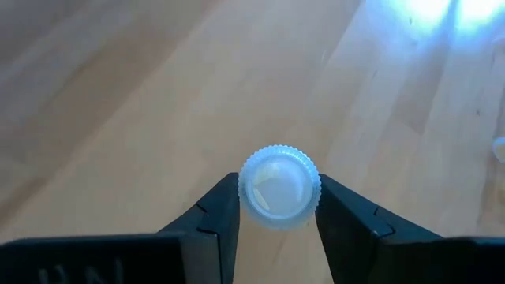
In this picture, how far from the camera is the white cap seen at (279,181) (mm)?
95 millimeters.
Does the width of the white cap seen at (279,181) exceed 20 millimeters? Return a boolean.
True
